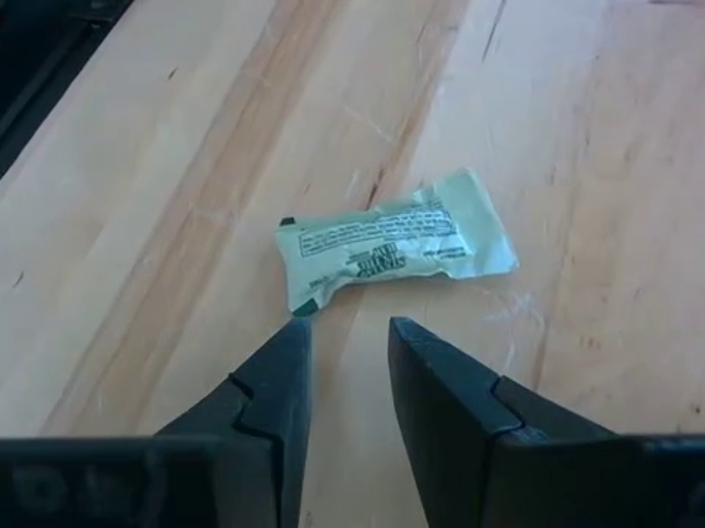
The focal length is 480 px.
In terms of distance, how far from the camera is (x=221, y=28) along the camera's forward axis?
0.184 meters

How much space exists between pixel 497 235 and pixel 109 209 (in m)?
0.119

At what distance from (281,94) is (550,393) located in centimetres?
12.3

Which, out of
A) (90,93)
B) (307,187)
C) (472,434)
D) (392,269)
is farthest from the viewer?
(90,93)

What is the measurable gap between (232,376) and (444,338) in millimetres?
60

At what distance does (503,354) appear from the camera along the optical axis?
4.55 inches

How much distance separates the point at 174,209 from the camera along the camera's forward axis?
0.147 m

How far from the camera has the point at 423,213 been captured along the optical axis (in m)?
0.126

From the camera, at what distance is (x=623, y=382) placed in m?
0.110

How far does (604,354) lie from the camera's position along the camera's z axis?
113mm

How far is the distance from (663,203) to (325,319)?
0.302 ft

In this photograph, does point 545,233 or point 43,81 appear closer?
point 545,233

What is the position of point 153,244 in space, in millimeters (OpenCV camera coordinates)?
(-61, -6, 142)

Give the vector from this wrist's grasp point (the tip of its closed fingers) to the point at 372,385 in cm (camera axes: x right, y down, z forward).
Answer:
(0.3, 1.1, 0.6)

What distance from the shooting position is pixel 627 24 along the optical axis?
6.24 inches

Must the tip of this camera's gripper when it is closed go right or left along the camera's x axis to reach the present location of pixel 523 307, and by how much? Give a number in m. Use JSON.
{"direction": "right", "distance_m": 0.040}

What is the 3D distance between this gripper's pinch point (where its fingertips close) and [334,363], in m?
0.013

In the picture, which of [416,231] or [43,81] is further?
[43,81]

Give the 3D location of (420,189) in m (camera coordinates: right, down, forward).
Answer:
(0.019, -0.021, 0.139)

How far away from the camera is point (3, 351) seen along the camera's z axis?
131mm

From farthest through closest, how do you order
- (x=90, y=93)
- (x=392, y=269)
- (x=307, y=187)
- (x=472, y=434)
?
(x=90, y=93), (x=307, y=187), (x=392, y=269), (x=472, y=434)

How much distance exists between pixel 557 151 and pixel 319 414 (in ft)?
0.321

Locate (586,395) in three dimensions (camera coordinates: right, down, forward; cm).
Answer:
(5.1, 2.9, 11.0)

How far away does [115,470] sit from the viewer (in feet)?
0.110

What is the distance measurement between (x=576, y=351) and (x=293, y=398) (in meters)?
0.073

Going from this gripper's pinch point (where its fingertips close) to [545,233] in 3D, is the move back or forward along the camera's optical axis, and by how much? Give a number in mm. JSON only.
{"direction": "forward", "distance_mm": 19}

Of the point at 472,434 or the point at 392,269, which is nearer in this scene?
the point at 472,434
